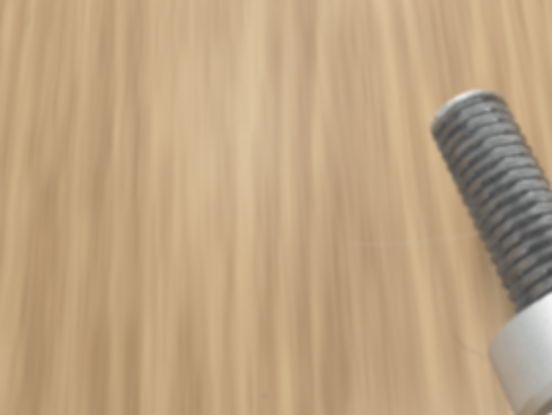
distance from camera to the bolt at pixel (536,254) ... 0.180 m
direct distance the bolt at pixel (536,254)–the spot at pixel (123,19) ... 0.124 m
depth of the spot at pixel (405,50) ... 0.231 m
